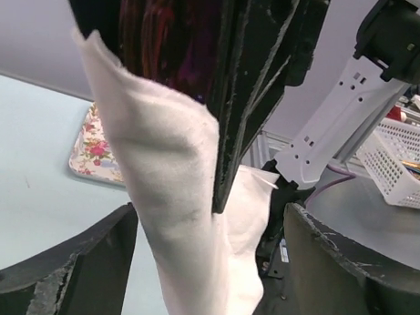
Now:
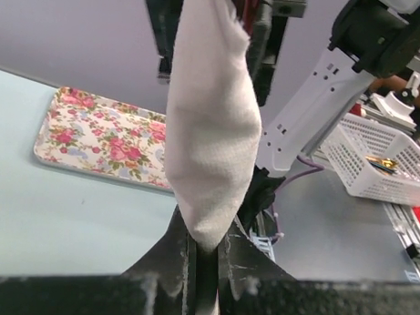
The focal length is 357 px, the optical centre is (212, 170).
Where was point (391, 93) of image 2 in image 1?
out of view
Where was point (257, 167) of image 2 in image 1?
[284, 180]
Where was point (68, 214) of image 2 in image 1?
hidden
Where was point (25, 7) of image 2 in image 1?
[63, 27]
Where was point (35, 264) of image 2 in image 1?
hidden
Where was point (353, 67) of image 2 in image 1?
[381, 76]
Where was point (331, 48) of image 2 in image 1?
[356, 57]
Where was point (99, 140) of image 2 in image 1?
hidden
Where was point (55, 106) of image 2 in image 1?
[89, 120]
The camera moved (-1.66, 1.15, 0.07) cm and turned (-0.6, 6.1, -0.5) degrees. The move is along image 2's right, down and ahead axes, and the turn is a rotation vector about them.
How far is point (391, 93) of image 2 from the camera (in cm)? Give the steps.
In image 1: out of view, so can't triangulate
Estimated depth ≈ 135.1 cm
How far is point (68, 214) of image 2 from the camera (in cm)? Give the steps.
In image 1: hidden, so can't triangulate
Estimated depth ≈ 51.7 cm
